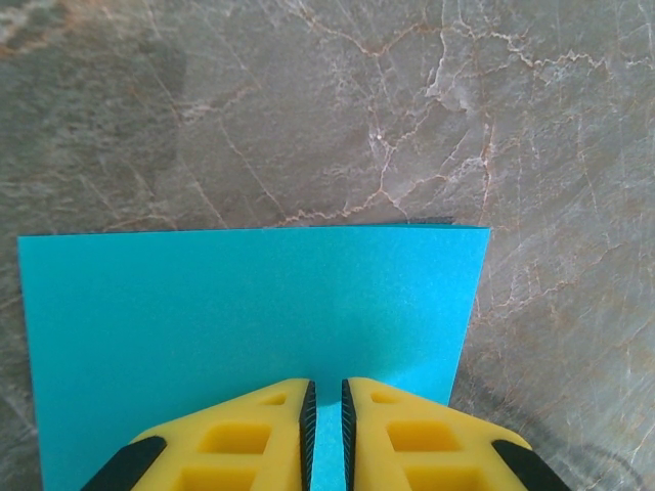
> up or down in the cam view to aim at the flat paper at [247, 306]
Answer in a sentence.
Seen from the hand camera, aiming at the flat paper at [247, 306] calls for a shift up.
> lateral delta fingertips to the flat paper at [247, 306]
Answer in a sentence.
The lateral offset of the flat paper at [247, 306] from the gripper fingertips is 16mm left.
